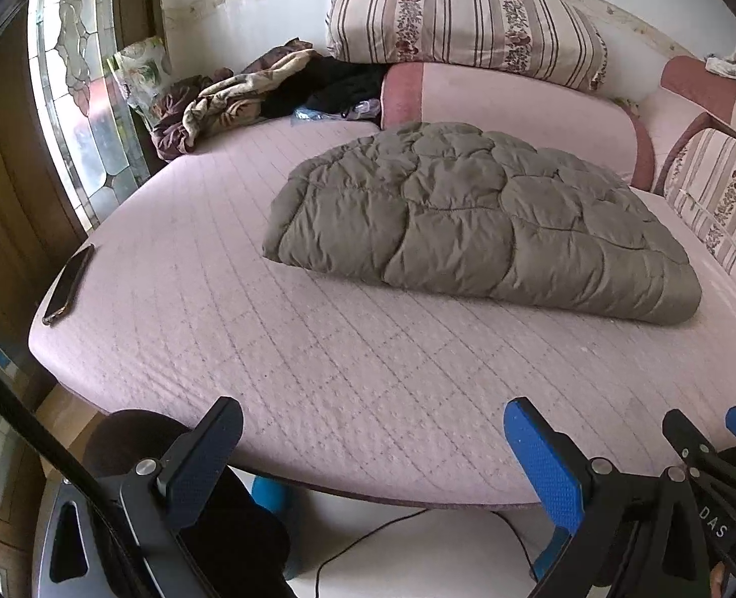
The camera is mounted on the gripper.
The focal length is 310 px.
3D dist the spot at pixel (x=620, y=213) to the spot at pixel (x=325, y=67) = 85.5 cm
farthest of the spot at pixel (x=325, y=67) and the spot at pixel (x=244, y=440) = the spot at pixel (x=325, y=67)
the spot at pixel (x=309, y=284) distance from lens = 31.5 cm
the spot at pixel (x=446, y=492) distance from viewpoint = 19.6 cm
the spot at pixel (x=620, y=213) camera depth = 26.5 cm
